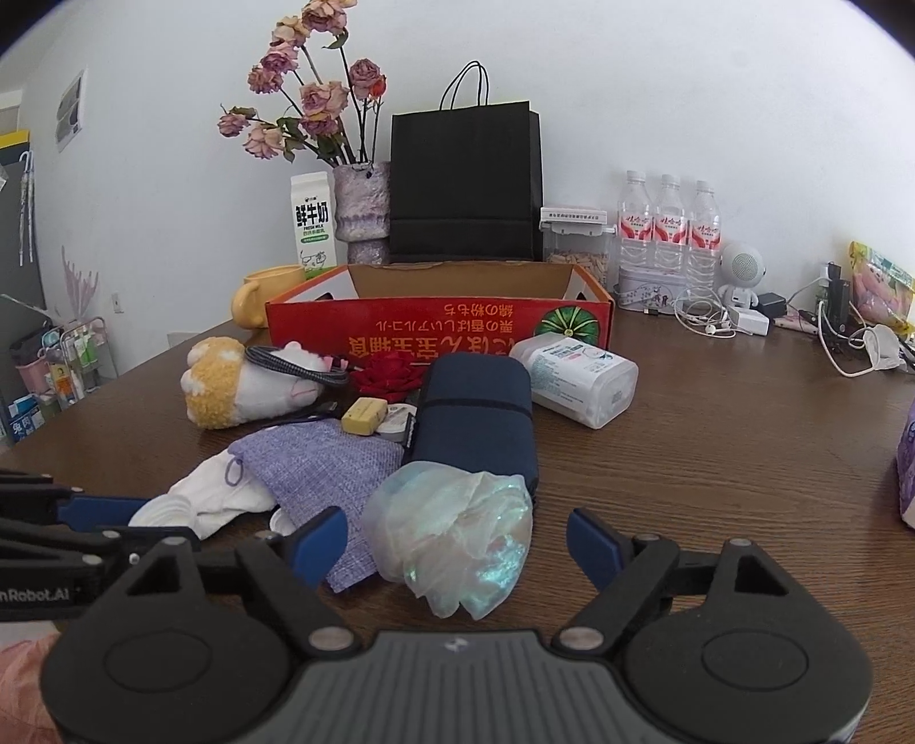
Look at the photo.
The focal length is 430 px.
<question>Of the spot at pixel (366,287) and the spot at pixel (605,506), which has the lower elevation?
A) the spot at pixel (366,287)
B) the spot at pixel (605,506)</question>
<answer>B</answer>
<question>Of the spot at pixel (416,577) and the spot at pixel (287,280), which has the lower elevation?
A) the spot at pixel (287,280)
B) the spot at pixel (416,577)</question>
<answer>B</answer>
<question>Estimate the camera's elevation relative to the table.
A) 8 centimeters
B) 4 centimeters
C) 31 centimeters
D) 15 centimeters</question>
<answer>D</answer>
